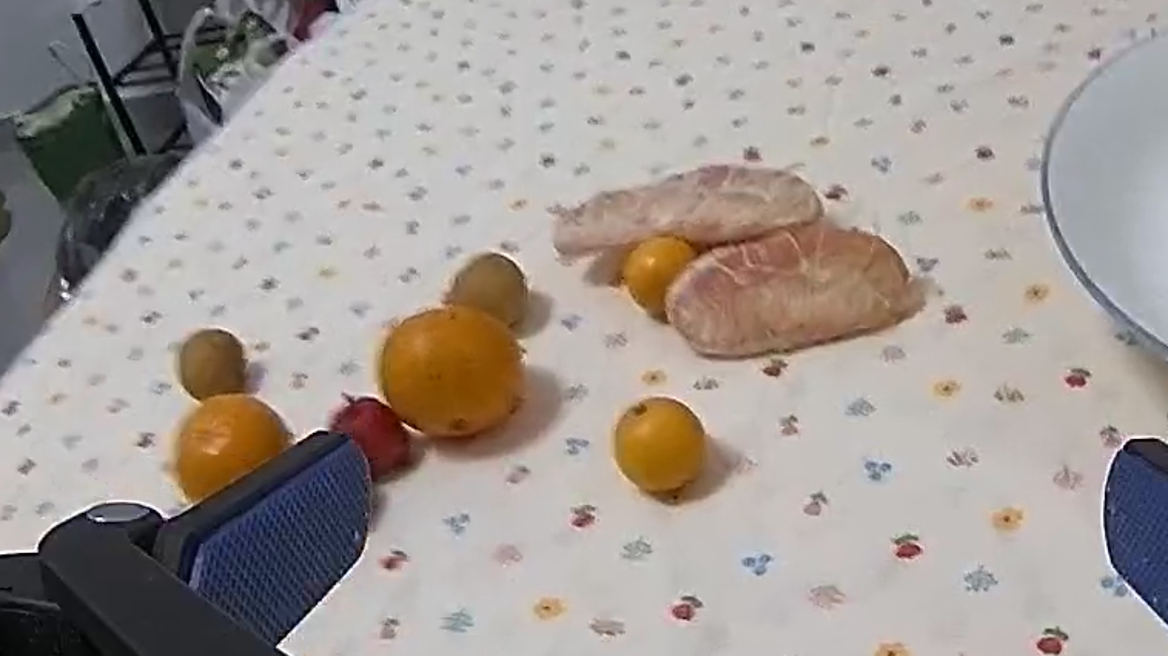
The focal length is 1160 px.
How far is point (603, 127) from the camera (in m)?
0.485
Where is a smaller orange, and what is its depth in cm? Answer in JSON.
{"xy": [660, 441], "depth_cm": 30.1}
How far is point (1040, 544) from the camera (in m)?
0.266
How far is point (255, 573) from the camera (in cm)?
10.4
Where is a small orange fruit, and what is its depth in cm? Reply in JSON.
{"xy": [453, 378], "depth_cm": 32.4}
